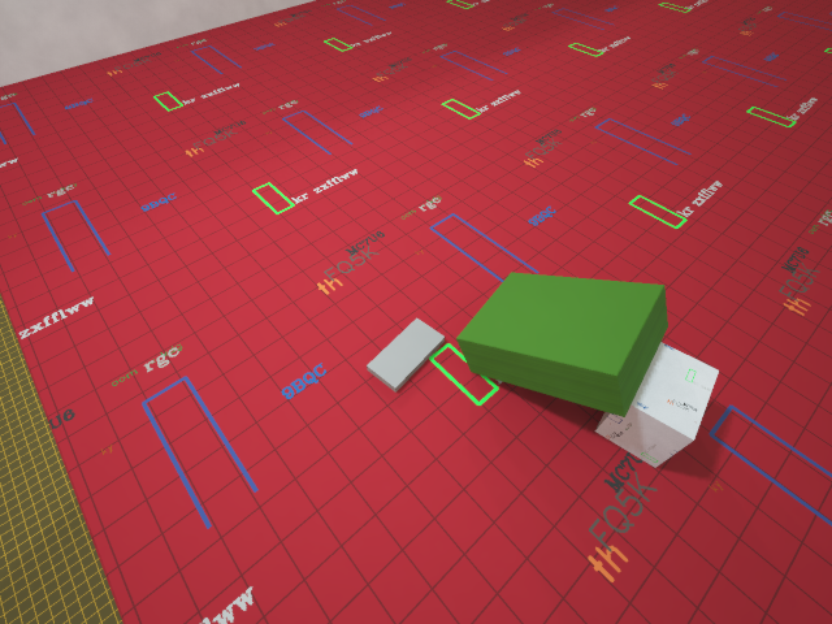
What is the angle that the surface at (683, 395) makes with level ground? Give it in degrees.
0
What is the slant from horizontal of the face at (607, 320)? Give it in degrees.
28
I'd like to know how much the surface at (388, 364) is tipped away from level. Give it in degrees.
0
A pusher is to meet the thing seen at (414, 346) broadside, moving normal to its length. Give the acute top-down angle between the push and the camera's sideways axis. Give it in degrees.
41
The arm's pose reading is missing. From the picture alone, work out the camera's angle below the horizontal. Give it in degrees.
52
